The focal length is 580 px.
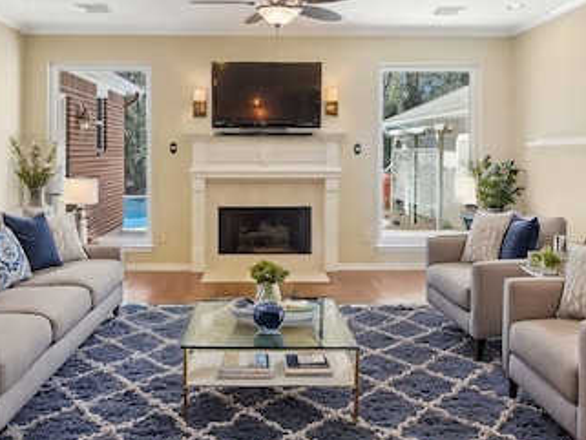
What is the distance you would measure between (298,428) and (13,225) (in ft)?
8.39

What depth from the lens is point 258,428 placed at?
9.89 ft

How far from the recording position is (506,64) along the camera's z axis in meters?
6.74

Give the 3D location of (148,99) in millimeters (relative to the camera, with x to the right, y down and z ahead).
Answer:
(-1663, -1395, 6528)

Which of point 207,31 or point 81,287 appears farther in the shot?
point 207,31

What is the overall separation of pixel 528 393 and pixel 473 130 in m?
4.25

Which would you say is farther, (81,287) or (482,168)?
(482,168)

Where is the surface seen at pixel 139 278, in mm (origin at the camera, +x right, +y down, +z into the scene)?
(-1664, 611, 6343)

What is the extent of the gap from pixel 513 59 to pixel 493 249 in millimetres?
3122

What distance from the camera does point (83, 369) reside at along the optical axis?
371 cm

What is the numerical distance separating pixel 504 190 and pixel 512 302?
322cm

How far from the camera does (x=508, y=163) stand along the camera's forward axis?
6558 mm

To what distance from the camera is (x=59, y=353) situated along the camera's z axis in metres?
3.43

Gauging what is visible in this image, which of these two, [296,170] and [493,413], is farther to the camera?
[296,170]

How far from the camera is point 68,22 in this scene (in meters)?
6.09

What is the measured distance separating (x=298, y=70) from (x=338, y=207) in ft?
5.36

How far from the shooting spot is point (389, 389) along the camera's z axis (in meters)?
3.50

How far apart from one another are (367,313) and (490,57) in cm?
356

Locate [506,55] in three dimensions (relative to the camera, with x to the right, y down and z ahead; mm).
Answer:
(2482, -1929, 6729)

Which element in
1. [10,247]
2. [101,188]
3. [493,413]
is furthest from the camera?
[101,188]

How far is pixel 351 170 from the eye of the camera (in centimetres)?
676

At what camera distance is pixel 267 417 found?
314cm

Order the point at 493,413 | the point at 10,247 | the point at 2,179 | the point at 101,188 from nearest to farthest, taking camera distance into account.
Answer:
the point at 493,413 < the point at 10,247 < the point at 2,179 < the point at 101,188
